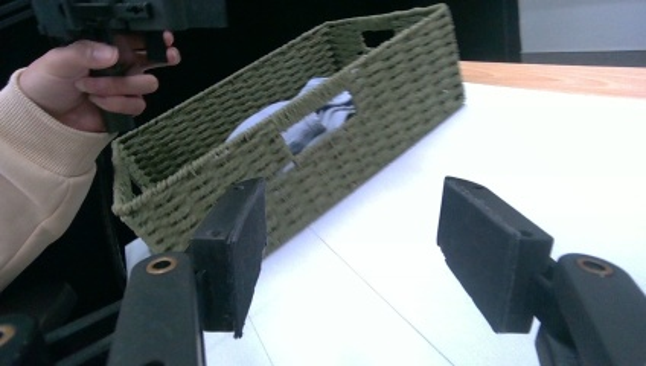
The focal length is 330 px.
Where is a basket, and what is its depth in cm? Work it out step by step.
Position in the image: (351, 154)
Edge pixels: (133, 228), (456, 47)
Size in the image = sqrt((456 - 133)**2 + (228 - 47)**2) = 370 px
True size ~ 37.3 cm
Depth = focal length * true size / size in the image = 330 * 37.3 / 370 = 33.3 cm
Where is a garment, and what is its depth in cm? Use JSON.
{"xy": [51, 153], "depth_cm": 28.6}
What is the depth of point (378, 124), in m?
0.349
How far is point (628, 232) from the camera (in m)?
0.214
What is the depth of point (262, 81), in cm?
53.0
